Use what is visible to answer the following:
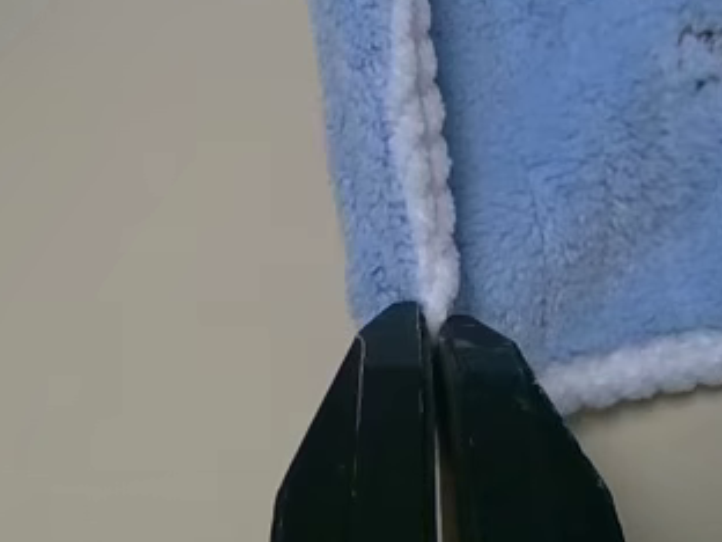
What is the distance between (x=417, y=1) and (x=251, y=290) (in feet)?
0.200

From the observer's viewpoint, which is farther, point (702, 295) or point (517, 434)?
point (702, 295)

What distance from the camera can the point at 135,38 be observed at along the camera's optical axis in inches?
7.07

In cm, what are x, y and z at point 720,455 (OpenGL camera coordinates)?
(6.3, -3.3, -16.3)

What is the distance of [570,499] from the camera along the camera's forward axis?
87 mm

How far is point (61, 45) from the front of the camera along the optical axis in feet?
0.590

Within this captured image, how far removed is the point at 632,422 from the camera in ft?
0.528

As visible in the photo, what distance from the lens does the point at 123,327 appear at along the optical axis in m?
0.172

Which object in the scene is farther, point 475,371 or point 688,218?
point 688,218

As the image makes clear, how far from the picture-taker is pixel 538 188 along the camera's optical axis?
0.149m

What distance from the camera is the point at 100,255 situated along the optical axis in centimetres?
17.3

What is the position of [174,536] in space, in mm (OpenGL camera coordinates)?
(-34, -48, -166)

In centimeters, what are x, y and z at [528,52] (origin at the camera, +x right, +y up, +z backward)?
(2.8, 3.7, -15.4)

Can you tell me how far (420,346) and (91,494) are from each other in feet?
0.276

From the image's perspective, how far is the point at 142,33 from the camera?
18.0 centimetres

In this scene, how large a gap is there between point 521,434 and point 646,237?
66 mm

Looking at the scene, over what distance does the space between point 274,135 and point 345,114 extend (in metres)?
0.027

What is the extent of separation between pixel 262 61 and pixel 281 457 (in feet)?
0.250

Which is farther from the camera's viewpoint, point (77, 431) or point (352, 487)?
point (77, 431)

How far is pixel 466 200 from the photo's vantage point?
0.491 feet

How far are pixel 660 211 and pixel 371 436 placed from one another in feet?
0.252
